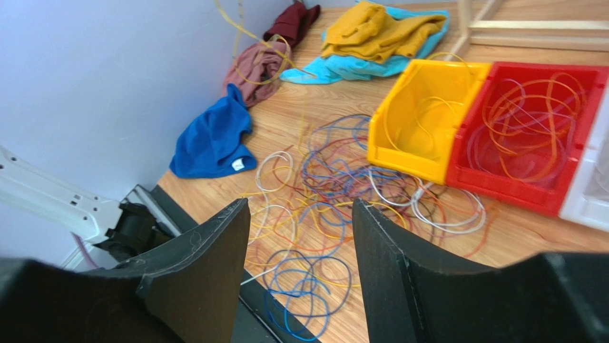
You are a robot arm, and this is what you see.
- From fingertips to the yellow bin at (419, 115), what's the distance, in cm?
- Roughly 43.9 cm.
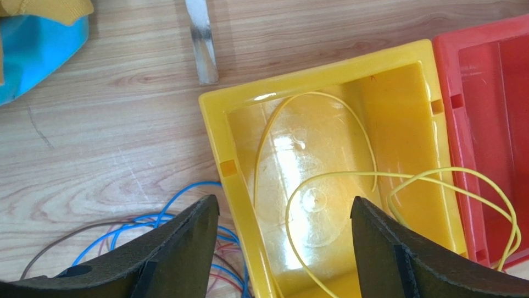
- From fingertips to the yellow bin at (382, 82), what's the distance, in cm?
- Roughly 11.2 cm.
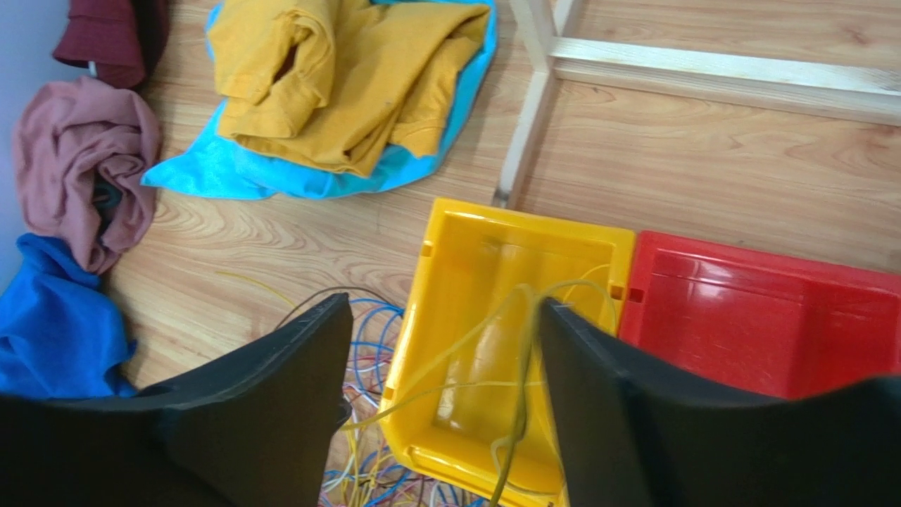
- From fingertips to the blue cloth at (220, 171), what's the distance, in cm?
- Roughly 38.5 cm.
